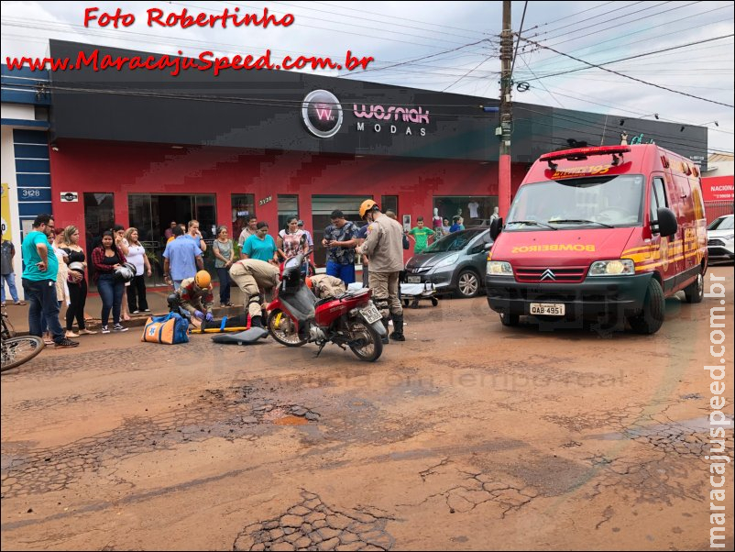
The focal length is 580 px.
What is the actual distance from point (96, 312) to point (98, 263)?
2915 mm

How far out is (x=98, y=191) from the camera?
13875 millimetres

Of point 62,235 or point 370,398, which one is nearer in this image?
point 370,398

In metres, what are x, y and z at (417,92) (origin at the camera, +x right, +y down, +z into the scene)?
(1.56, -5.74, 17.97)

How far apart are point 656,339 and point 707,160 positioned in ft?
70.4

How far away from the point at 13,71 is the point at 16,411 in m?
10.3

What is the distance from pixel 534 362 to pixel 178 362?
4.21m

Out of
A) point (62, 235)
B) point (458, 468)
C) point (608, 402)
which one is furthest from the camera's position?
point (62, 235)

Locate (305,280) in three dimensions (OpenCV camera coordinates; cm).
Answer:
(-85, 6, 787)

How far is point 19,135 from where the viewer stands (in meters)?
13.0

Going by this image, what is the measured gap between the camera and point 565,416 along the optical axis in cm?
455

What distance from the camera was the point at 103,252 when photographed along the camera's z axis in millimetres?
9102

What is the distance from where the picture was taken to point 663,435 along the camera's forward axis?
4.06 meters

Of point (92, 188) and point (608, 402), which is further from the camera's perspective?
point (92, 188)

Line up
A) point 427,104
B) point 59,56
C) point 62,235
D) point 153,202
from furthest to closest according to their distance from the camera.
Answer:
point 427,104, point 153,202, point 59,56, point 62,235

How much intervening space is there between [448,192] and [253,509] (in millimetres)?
18272

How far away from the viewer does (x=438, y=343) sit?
7.70 m

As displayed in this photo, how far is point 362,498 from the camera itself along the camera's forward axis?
11.0 ft

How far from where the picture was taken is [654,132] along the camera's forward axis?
21531 millimetres

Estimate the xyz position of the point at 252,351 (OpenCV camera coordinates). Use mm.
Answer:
(-1507, 991, 7543)

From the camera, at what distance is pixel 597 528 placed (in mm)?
2883

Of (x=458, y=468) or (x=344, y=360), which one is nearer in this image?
(x=458, y=468)

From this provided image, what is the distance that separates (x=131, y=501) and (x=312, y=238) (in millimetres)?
14377
